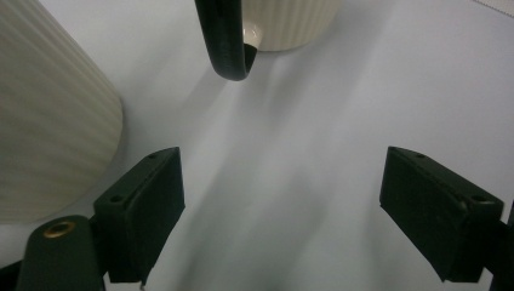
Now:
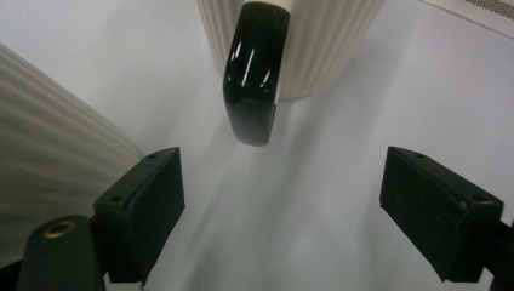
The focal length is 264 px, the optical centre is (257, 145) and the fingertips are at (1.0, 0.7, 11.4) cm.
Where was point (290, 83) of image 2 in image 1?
[270, 33]
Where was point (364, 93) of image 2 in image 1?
[346, 54]
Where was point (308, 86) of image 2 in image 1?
[289, 40]
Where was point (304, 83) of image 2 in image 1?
[285, 35]
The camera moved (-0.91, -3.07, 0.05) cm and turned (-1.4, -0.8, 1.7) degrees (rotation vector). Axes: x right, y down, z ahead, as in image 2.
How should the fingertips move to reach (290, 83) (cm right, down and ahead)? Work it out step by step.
In image 1: (270, 33)
Lens distortion: small
With the camera's turn undone = (270, 33) rotated by (1.4, 0.8, -1.7) degrees = (270, 25)
Parallax in y = 25 − 83 = -58 px
Pixels from centre = 25 − 145 = -120 px
Depth = (focal length × move down − pixels from centre × move ahead) ÷ parallax = (264 × (-3.07) − (-120) × 0.05) ÷ (-58) = (-810.48 − (-6)) ÷ (-58) = -804.48 ÷ (-58) = 13.9 cm
Right of the camera = (x − centre x) × depth ÷ focal length = (290 − 257) × 13.9 ÷ 264 = 1.7 cm
Down from the camera = (y − centre y) × depth ÷ focal length = (83 − 145) × 13.9 ÷ 264 = -3.3 cm
From the fingertips = (right, down, depth) − fingertips = (1.7, -3.3, 13.9) − (1.0, 0.7, 11.4) = (0.7, -4.0, 2.5) cm
Would closing now pinch that exact spot? no
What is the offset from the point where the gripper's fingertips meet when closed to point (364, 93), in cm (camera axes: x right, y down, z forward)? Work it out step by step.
In image 1: (346, 54)
Lens distortion: small
With the camera's turn undone = (346, 54) rotated by (1.4, 0.8, -1.7) degrees = (348, 44)
Parallax in y = 44 − 93 = -49 px
Pixels from centre = 44 − 145 = -101 px
Depth = (focal length × move down − pixels from centre × move ahead) ÷ parallax = (264 × (-3.07) − (-101) × 0.05) ÷ (-49) = (-810.48 − (-5.05)) ÷ (-49) = -805.43 ÷ (-49) = 16.4 cm
Right of the camera = (x − centre x) × depth ÷ focal length = (364 − 257) × 16.4 ÷ 264 = 6.6 cm
Down from the camera = (y − centre y) × depth ÷ focal length = (93 − 145) × 16.4 ÷ 264 = -3.2 cm
From the fingertips = (right, down, depth) − fingertips = (6.6, -3.2, 16.4) − (1.0, 0.7, 11.4) = (5.6, -3.9, 5.0) cm
Would closing now pinch that exact spot? no
